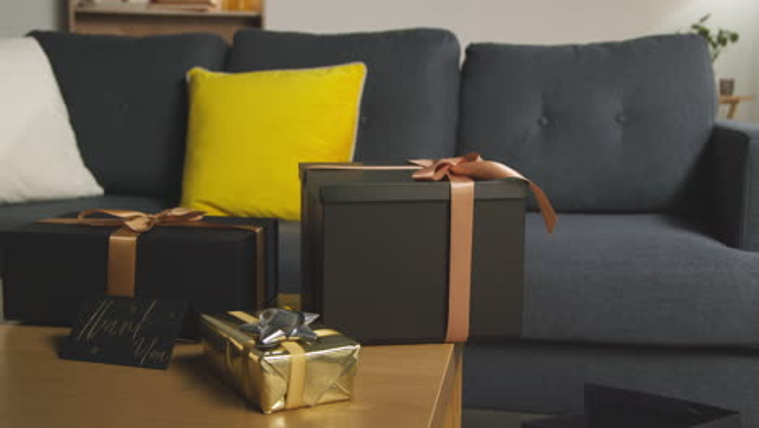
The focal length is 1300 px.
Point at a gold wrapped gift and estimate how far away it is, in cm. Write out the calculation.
Location: (281, 363)
Opposite edges: (203, 346), (352, 381)
Apparent size = sqrt((352 - 203)^2 + (381 - 346)^2) = 153 px
Physical size ≈ 18.2 cm
Distance = focal length * physical size / apparent size = 1300 * 18.2 / 153 = 154.6 cm
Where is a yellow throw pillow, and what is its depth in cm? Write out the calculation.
Location: (266, 135)
Opposite edges: (182, 188), (365, 75)
Apparent size = sqrt((365 - 182)^2 + (188 - 75)^2) = 215 px
Physical size ≈ 48.7 cm
Distance = focal length * physical size / apparent size = 1300 * 48.7 / 215 = 294.5 cm
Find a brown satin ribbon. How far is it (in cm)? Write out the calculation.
Location: (459, 218)
Opposite edges: (443, 159), (466, 338)
Apparent size = sqrt((466 - 443)^2 + (338 - 159)^2) = 180 px
Physical size ≈ 24.5 cm
Distance = focal length * physical size / apparent size = 1300 * 24.5 / 180 = 176.9 cm
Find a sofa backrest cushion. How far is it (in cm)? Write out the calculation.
Location: (592, 117)
Opposite edges: (463, 107), (709, 127)
Apparent size = sqrt((709 - 463)^2 + (127 - 107)^2) = 247 px
Physical size ≈ 58.8 cm
Distance = focal length * physical size / apparent size = 1300 * 58.8 / 247 = 309.5 cm
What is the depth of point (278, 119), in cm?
293.8
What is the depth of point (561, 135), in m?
3.096
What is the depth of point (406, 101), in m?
3.128
